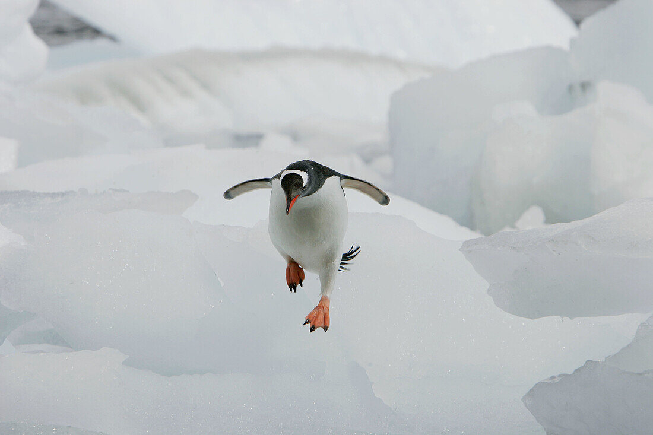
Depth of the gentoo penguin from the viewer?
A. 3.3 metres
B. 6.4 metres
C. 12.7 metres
A
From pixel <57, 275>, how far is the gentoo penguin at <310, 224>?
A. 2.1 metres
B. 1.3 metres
B
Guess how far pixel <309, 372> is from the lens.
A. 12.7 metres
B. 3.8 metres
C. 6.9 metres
B
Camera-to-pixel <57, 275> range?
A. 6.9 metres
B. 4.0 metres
B
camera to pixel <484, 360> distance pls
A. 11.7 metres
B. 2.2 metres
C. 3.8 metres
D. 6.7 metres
C
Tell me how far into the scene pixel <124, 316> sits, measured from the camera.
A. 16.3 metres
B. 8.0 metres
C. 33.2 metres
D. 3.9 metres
D
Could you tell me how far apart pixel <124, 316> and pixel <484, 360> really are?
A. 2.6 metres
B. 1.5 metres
B
